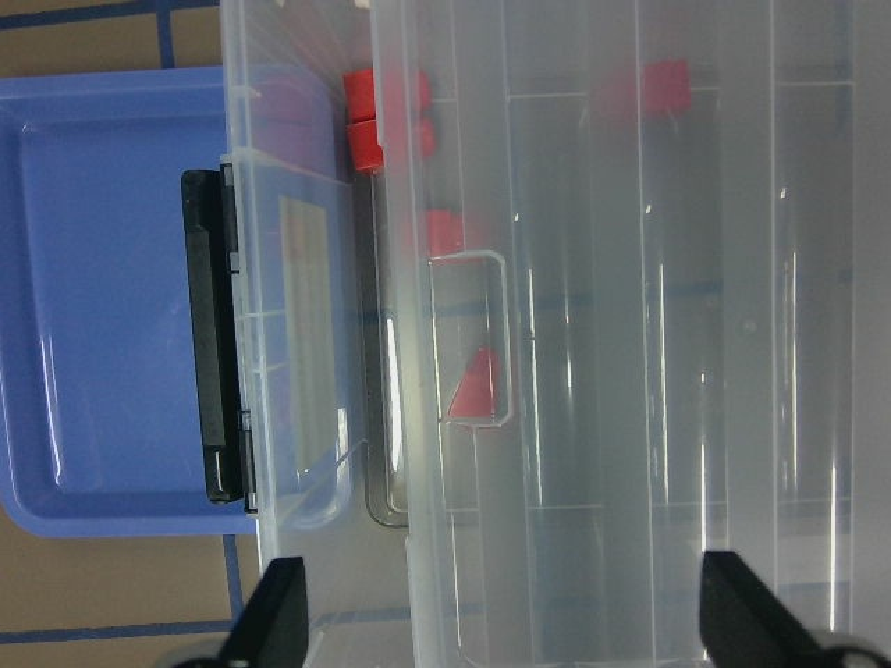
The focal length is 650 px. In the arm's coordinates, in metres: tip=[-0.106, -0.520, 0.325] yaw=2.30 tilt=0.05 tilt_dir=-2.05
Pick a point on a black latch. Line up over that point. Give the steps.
Black latch: pixel (209, 191)
Spot straight below the gripper: (477, 385)
Error right in the picture ≈ -0.134 m
Error up in the picture ≈ 0.121 m
Picture right, in the arm's axes = (cos(yaw), sin(yaw)) = (cos(2.30), sin(2.30)) = (-0.666, 0.746)
Picture up, in the arm's axes = (-sin(yaw), cos(yaw)) = (-0.746, -0.666)
Move = error right * picture right + error up * picture up = -0.134 * (-0.666, 0.746) + 0.121 * (-0.746, -0.666) = (-0.001, -0.181) m
Goal = tip + move = (-0.106, -0.520) + (-0.001, -0.181) = (-0.107, -0.701) m
Distance to move = sqrt((-0.001)^2 + (-0.181)^2) = 0.181 m
Already lined up (within 0.02 m)? 0.181 >= 0.02, so no
